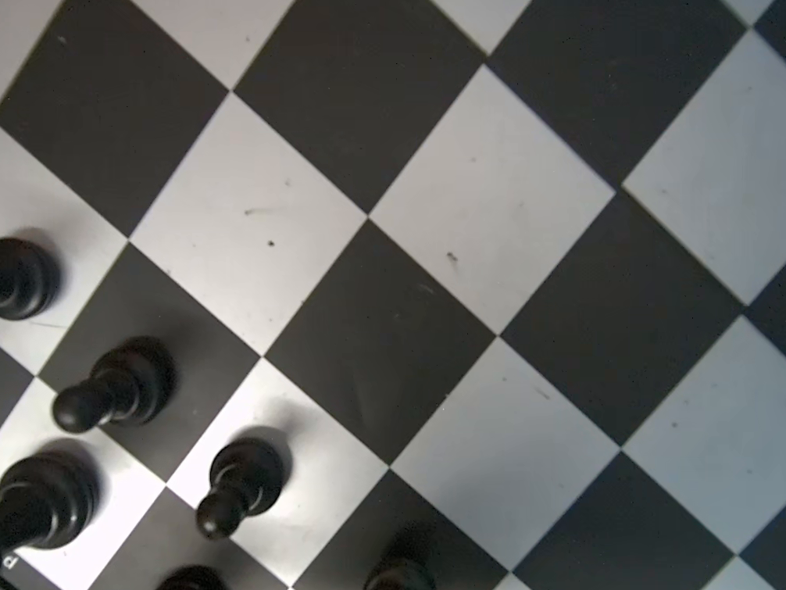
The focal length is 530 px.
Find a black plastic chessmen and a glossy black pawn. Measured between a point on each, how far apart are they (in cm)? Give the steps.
Black plastic chessmen: pixel (42, 509), depth ~ 10.8 cm
Glossy black pawn: pixel (245, 474), depth ~ 10.8 cm
Offset across the image ~ 4.2 cm
Depth offset = 10.8 - 10.8 = 0.0 cm
Straight-line distance = sqrt(offset across the image**2 + depth offset**2) = sqrt(4.2**2 + 0.0**2) = 4.2 cm
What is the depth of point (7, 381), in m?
0.116
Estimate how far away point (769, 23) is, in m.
0.101
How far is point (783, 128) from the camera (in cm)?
10.4
